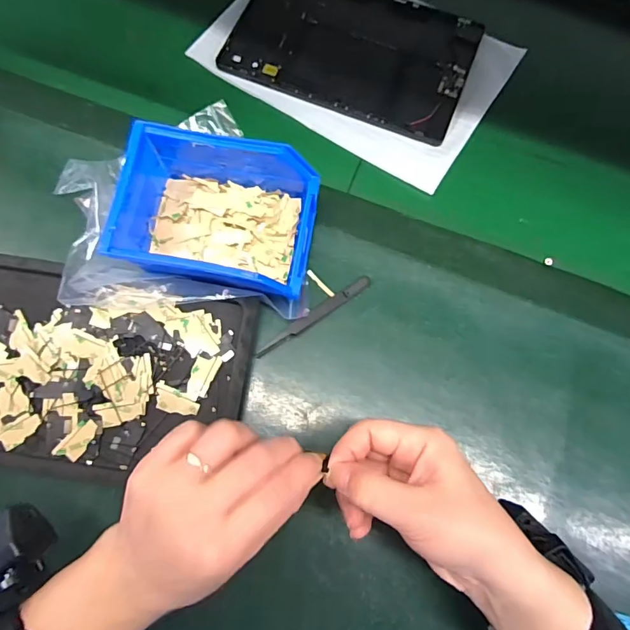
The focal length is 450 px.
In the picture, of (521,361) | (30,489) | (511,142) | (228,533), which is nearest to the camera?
(228,533)

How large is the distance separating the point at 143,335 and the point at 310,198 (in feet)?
0.57

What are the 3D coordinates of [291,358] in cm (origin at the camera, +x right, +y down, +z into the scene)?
(-1.9, 3.6, 36.8)

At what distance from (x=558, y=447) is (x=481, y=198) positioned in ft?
0.75

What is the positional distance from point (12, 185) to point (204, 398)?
27.8 centimetres

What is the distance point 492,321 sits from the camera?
375 millimetres

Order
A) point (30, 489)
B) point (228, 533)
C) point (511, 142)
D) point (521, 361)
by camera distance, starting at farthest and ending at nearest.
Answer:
point (511, 142) > point (521, 361) > point (30, 489) > point (228, 533)

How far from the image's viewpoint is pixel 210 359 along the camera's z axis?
35.2cm

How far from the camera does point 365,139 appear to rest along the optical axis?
436mm

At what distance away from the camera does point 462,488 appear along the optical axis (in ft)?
0.77

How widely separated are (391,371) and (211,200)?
20.6 centimetres

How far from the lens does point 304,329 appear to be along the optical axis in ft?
1.22

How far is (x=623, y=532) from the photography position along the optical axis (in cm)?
33.6

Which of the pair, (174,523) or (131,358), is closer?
(174,523)

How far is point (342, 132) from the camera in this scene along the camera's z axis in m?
0.44

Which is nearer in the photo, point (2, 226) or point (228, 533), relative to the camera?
point (228, 533)

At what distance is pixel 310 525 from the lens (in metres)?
0.34

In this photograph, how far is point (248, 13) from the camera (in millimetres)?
472

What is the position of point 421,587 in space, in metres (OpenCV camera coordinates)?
(0.077, 0.197, 0.323)

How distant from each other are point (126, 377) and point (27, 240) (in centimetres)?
17.7

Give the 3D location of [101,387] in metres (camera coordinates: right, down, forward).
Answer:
(-0.164, 0.055, 0.342)

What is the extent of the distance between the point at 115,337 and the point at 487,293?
1.014 feet

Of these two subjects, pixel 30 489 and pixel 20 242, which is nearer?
pixel 30 489
